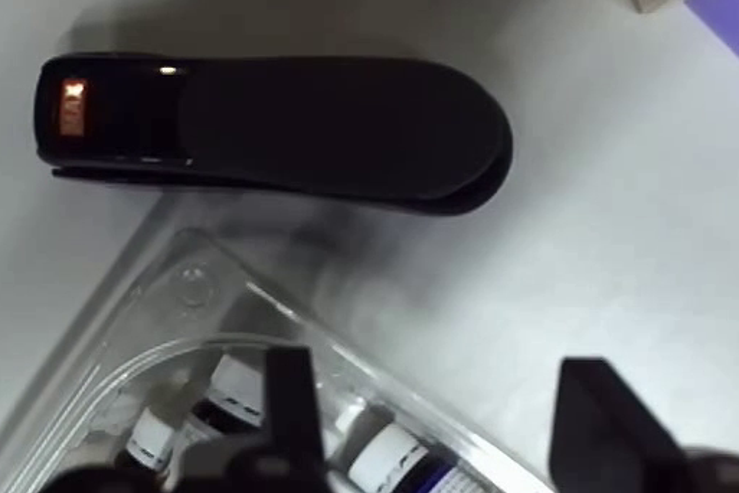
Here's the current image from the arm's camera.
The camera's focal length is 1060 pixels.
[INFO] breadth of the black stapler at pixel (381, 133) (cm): 3.5
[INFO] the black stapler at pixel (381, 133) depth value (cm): 27.0
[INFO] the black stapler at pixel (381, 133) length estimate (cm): 12.8
